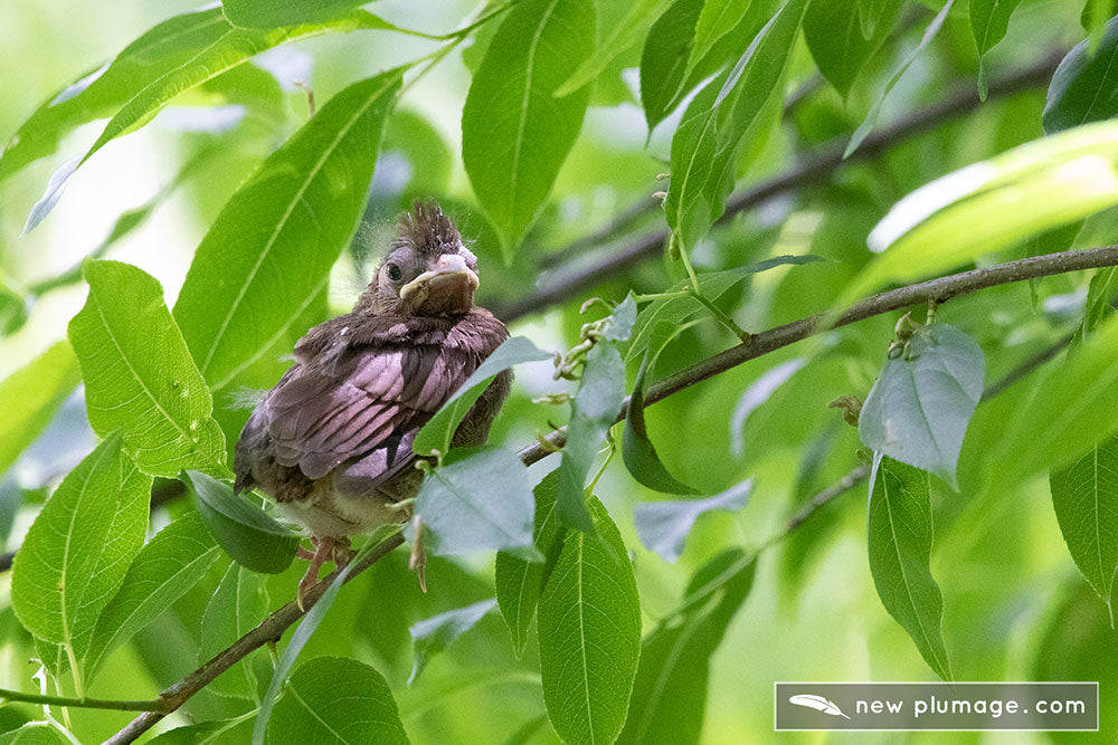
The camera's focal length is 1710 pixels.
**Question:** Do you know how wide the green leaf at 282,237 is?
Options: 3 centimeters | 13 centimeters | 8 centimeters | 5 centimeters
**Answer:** 3 centimeters

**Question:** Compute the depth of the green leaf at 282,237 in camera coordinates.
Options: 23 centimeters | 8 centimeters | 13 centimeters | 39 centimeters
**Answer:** 39 centimeters

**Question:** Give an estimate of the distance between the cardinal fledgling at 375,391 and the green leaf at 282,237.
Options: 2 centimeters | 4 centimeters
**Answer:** 4 centimeters

